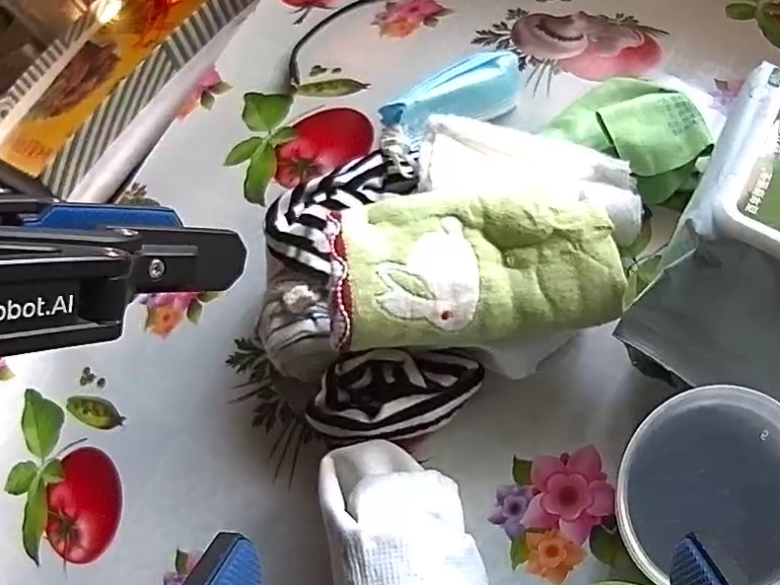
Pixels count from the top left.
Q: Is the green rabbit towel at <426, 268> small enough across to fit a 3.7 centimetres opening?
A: Nope.
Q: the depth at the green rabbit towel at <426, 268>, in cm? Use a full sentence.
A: From the lens, the green rabbit towel at <426, 268> is about 21.0 centimetres away.
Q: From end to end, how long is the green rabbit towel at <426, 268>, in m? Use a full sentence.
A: The span of the green rabbit towel at <426, 268> along its longest direction is 0.106 metres.
